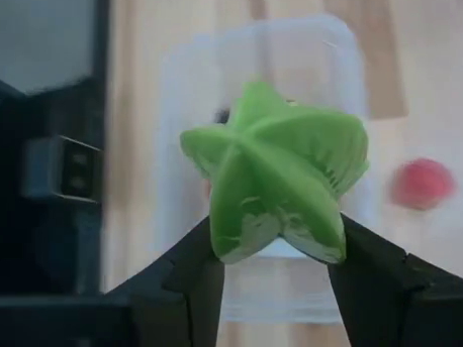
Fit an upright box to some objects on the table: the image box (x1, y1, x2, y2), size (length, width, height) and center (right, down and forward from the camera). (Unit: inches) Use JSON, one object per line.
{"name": "red strawberry toy", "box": [392, 158, 456, 210], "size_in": [1.2, 1.1, 0.9], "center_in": [4.5, 0.3, 7.7]}

